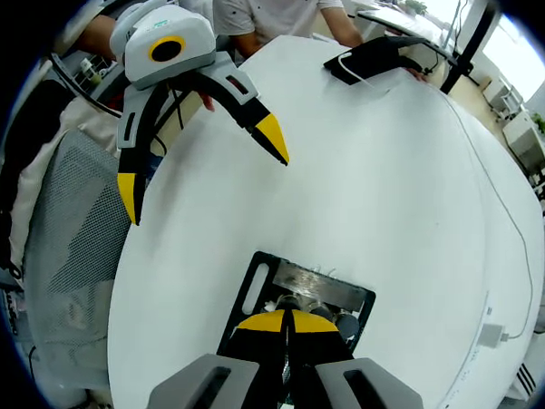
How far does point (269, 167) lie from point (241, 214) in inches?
2.57

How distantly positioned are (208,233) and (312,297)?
131 millimetres

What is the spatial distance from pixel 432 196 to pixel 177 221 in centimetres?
33.8

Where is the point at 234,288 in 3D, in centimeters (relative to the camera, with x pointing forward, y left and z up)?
(18.4, 4.1, -8.7)

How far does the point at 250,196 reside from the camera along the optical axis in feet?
0.710

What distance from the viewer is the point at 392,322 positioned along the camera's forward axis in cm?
15.6

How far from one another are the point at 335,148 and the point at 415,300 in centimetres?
21.7

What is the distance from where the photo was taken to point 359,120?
0.245 metres

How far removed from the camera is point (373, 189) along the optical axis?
0.209 meters

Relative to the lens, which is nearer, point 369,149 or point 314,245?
point 314,245

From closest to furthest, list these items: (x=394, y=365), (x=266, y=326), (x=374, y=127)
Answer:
(x=266, y=326), (x=394, y=365), (x=374, y=127)

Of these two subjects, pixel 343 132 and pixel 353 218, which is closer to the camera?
pixel 353 218

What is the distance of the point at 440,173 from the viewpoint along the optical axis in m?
0.210

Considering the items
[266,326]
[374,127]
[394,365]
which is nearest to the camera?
[266,326]

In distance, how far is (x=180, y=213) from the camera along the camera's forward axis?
217mm

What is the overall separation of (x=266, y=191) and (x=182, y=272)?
13.4 centimetres

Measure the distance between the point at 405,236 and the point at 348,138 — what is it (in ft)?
0.480

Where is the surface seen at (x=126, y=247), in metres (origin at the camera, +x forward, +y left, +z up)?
(0.209, 0.207, -0.054)

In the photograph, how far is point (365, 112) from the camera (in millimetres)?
251

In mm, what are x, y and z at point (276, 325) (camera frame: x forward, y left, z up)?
(80, -1, -58)

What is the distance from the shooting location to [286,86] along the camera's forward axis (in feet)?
0.913

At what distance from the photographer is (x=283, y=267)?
14.8 centimetres

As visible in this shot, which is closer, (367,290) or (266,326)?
(266,326)
